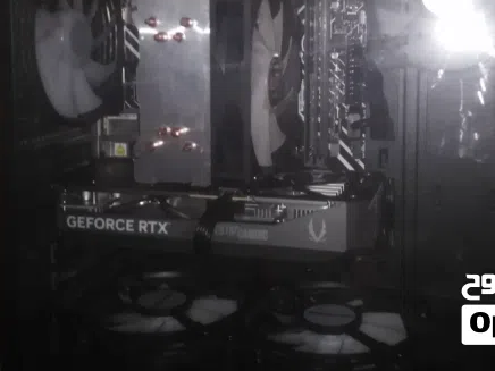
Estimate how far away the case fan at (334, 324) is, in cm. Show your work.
Endpoints: (260, 328), (406, 328)
True size ≈ 10.4 cm
Apparent size = 406 − 260 = 146 px
Focal length ≈ 700 px
Depth = focal length × true size ÷ apparent size = 700 × 10.4 ÷ 146 = 49.9 cm
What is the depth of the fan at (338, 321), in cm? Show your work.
Endpoints: (251, 326), (405, 326)
True size ≈ 11.0 cm
Apparent size = 405 − 251 = 154 px
Depth = focal length × true size ÷ apparent size = 700 × 11.0 ÷ 154 = 50.0 cm
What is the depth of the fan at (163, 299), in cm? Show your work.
Endpoints: (107, 310), (237, 310)
True size ≈ 9.8 cm
Apparent size = 237 − 107 = 130 px
Depth = focal length × true size ÷ apparent size = 700 × 9.8 ÷ 130 = 52.8 cm
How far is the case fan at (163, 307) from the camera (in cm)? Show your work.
Endpoints: (116, 303), (239, 302)
True size ≈ 9.2 cm
Apparent size = √((239 − 116)² + (303 − 302)²) = 123 px
Depth = focal length × true size ÷ apparent size = 700 × 9.2 ÷ 123 = 52.4 cm
